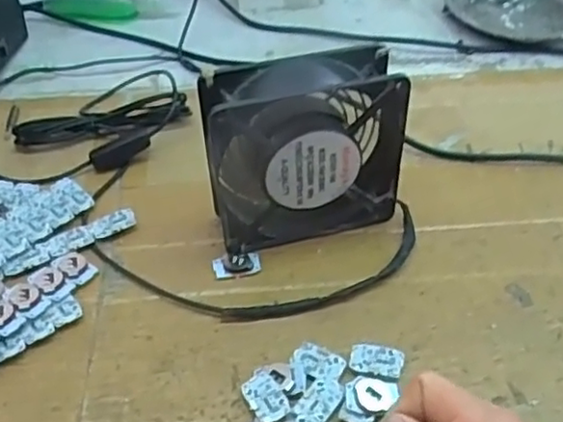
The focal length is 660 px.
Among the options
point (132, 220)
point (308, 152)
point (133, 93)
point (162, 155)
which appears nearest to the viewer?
point (308, 152)

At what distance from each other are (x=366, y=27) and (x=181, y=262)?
339 mm

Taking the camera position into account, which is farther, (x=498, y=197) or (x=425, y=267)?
(x=498, y=197)

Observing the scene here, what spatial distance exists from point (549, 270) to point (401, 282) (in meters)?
0.098

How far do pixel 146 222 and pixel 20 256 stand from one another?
8.3cm

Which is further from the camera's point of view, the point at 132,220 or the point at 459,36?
the point at 459,36

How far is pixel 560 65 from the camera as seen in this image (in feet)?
1.946

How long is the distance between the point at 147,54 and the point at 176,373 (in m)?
0.357

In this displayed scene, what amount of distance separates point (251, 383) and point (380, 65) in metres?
0.204

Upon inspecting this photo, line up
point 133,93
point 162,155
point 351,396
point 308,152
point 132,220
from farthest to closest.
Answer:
point 133,93
point 162,155
point 132,220
point 308,152
point 351,396

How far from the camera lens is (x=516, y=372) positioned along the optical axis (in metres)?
0.369

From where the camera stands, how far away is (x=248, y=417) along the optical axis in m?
0.355

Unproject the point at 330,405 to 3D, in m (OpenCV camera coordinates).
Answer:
(0.026, 0.105, 0.354)

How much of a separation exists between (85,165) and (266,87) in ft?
0.590

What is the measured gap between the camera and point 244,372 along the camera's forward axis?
1.233ft

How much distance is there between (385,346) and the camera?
1.238 feet

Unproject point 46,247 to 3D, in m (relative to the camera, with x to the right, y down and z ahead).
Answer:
(-0.155, 0.024, 0.440)

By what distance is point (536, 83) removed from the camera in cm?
57.1

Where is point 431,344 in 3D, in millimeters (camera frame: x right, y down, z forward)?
(88, 78, 384)

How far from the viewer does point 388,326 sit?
0.393m

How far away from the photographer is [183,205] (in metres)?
0.472

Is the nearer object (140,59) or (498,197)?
(498,197)

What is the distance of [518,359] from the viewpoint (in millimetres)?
374
